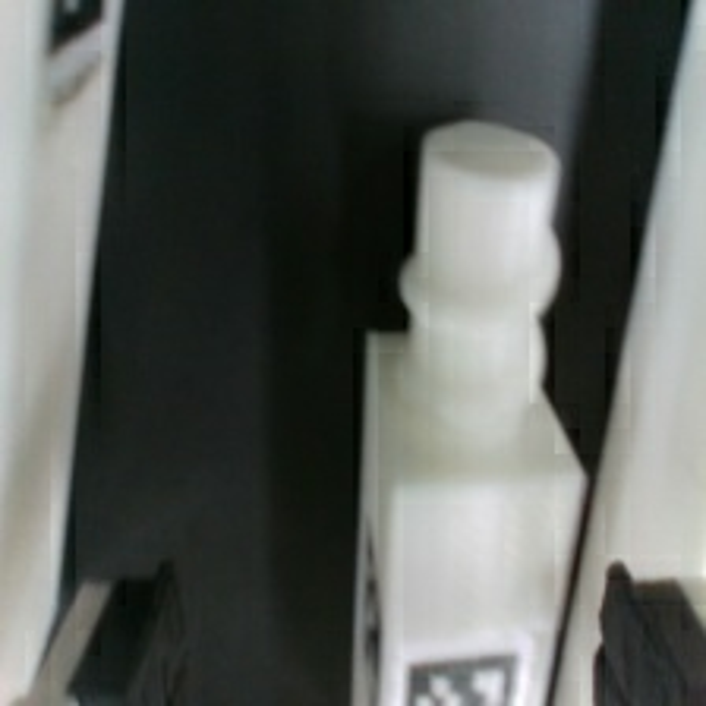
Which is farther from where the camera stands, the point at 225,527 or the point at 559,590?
the point at 225,527

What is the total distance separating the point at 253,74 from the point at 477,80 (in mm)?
39

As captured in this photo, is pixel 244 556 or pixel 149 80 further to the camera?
pixel 244 556

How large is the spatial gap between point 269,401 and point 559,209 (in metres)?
0.061

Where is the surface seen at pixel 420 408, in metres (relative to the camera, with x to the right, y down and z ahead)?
(0.010, 0.006, 0.082)

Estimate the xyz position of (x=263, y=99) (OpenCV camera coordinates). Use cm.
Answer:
(-1.6, -2.4, 8.5)

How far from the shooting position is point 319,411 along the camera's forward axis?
0.101m

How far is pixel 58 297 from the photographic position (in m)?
0.084

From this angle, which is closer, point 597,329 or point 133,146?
point 133,146

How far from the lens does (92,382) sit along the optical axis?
0.093 metres

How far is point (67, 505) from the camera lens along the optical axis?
10.0cm

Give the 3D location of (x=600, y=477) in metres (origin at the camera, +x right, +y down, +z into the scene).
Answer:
(0.054, 0.016, 0.112)

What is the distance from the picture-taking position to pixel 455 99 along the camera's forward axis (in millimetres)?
89

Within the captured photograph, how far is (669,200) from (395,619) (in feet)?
0.227

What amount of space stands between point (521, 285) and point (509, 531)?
2.2 cm

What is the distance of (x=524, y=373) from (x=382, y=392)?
2.4cm

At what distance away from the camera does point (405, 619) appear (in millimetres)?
82

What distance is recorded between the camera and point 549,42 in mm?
88

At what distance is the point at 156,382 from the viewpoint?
9.5 cm

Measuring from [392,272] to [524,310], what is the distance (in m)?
0.027

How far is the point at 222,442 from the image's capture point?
0.329 ft
